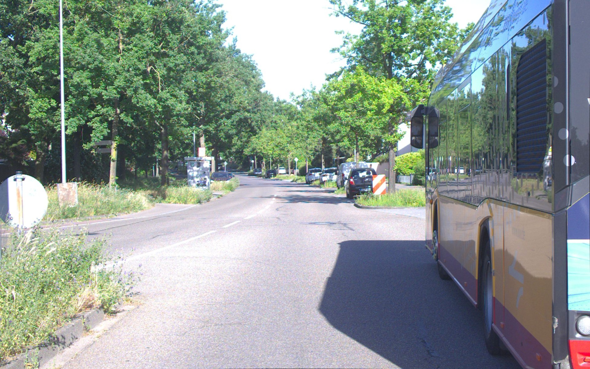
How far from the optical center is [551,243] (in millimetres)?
5633

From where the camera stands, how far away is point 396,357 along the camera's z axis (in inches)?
346

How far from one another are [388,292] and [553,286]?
7528 millimetres

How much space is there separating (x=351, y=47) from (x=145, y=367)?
34.8 meters

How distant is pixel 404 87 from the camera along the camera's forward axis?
39.8m

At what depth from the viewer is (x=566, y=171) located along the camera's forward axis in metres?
5.36

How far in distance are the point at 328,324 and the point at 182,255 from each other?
8.83 metres

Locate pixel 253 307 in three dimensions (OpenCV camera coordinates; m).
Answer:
(-0.44, 1.40, 11.71)

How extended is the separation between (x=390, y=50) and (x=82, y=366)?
112 ft

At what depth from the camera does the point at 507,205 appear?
7701 millimetres

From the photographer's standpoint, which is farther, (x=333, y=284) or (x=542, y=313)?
(x=333, y=284)

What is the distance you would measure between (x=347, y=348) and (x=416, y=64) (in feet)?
108

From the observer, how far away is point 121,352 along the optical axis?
29.0 ft

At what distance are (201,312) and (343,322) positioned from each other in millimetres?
1625

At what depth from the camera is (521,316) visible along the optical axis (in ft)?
22.3

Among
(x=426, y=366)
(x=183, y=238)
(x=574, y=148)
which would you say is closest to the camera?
(x=574, y=148)

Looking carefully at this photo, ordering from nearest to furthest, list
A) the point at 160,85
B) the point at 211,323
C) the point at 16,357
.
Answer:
the point at 16,357, the point at 211,323, the point at 160,85

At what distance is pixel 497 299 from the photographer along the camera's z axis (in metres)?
8.83

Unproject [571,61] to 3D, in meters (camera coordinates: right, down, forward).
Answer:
(1.37, -0.58, 5.17)

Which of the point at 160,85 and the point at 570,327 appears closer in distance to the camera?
the point at 570,327

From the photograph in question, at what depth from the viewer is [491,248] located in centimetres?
898

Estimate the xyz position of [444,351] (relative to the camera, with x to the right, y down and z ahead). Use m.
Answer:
(1.31, 1.46, 9.07)

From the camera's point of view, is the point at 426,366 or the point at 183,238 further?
the point at 183,238
